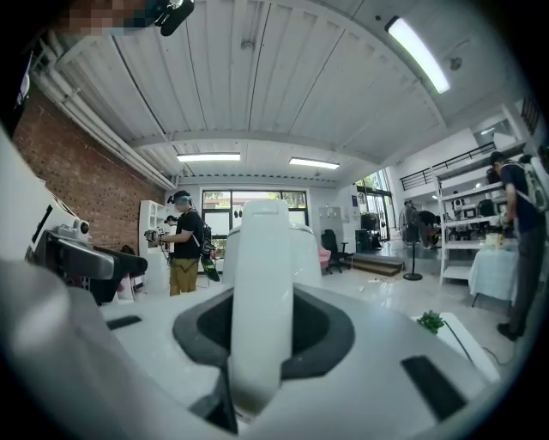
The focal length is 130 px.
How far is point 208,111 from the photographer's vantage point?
1467mm

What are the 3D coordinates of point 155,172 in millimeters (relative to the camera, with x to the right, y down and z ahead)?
(-2491, -1042, 2243)

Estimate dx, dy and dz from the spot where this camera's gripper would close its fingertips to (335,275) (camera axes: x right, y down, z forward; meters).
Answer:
(1.571, 1.245, 2.564)

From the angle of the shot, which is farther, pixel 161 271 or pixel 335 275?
pixel 335 275

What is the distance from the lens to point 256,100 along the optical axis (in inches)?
54.70

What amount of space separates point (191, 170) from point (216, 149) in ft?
4.096

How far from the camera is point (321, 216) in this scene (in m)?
3.689

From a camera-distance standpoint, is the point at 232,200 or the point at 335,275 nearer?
the point at 335,275

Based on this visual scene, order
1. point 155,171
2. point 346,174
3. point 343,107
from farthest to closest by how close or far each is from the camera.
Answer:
1. point 346,174
2. point 155,171
3. point 343,107

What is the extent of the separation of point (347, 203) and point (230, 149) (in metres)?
4.228

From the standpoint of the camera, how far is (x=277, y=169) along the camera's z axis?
3.477m

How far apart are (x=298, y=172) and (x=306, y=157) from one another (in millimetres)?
783

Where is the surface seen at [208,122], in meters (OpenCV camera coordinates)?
(-0.947, -1.546, 1.680)

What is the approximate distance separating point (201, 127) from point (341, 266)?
4549 mm

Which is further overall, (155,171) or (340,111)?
(155,171)

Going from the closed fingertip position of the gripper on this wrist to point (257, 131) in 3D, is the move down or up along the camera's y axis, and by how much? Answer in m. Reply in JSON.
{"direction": "up", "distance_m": 1.594}

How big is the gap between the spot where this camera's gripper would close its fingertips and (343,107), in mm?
2435

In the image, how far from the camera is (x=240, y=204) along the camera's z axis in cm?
408.8

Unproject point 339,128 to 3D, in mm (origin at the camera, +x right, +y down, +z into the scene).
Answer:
(1259, -1612, 1856)

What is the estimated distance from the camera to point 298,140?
215.6cm

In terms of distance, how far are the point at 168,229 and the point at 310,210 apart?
4.294m

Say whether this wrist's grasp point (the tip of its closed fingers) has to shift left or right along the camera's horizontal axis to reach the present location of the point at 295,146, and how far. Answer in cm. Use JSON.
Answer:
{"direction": "right", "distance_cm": 51.4}

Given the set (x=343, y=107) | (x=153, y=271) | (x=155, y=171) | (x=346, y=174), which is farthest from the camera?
(x=346, y=174)

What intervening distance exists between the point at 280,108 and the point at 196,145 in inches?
68.58

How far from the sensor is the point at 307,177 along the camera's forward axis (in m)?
4.025

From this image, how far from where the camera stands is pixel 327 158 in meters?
2.894

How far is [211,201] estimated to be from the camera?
392.4 centimetres
